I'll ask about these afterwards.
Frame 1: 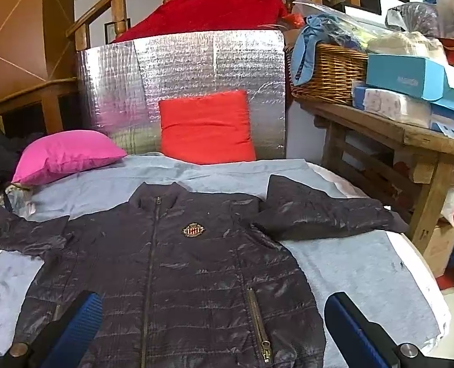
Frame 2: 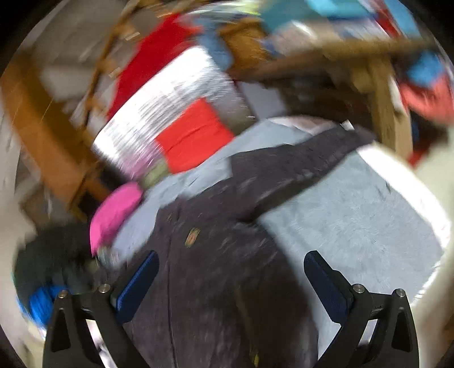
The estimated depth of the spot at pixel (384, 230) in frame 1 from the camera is 0.554 m.
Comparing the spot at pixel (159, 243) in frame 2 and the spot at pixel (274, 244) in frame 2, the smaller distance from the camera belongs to the spot at pixel (274, 244) in frame 2.
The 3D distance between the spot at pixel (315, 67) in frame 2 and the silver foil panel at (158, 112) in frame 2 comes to 0.902 m.
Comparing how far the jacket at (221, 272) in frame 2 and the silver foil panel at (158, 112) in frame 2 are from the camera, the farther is the silver foil panel.
